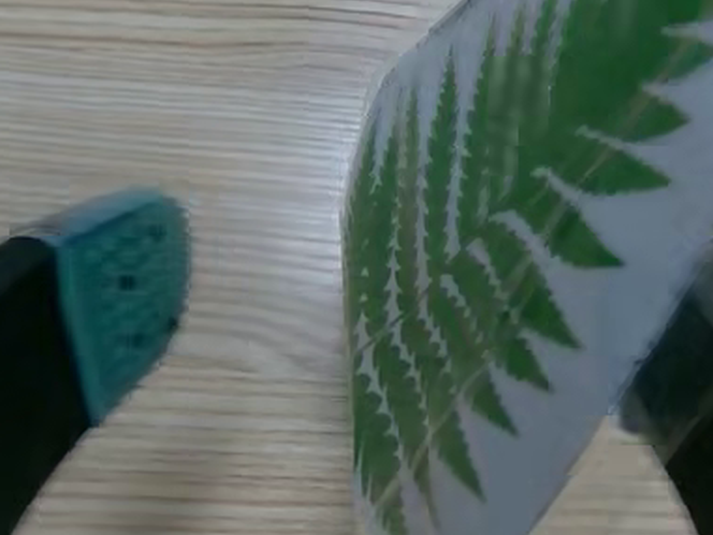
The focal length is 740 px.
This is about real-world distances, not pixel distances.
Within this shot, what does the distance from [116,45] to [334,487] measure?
13.5 centimetres

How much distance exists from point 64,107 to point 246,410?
9.7cm

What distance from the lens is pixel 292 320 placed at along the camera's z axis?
0.631 feet

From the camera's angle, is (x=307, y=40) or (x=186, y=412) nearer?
(x=186, y=412)

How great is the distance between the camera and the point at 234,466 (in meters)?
0.184

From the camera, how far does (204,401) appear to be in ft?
0.615

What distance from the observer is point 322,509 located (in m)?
0.181

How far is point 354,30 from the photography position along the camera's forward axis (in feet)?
0.701

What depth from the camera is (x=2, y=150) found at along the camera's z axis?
0.669ft

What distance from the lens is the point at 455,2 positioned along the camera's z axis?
0.711 ft

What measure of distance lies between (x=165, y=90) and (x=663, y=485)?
0.556 feet

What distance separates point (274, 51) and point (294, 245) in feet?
0.194

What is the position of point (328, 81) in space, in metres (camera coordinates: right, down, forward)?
(-0.008, -0.054, 0.209)

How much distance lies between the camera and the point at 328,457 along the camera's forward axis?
0.184 metres

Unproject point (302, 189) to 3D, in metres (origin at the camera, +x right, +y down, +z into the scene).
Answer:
(-0.014, -0.021, 0.201)

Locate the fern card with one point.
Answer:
[579, 227]

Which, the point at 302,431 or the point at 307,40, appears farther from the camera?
the point at 307,40
